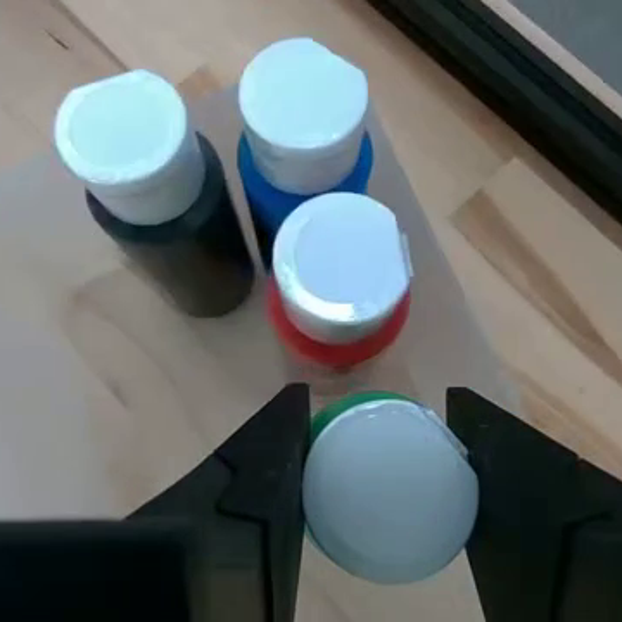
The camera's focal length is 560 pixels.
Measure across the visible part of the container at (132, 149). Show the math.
Physical span ~ 3.1 cm
Opposite edges: (103, 227), (219, 163)
Span in the image = sqrt((219 - 103)**2 + (227 - 163)**2) = 132 px
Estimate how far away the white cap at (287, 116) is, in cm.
11.1
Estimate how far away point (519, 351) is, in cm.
20.8
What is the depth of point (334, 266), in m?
0.098
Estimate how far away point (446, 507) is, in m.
0.081
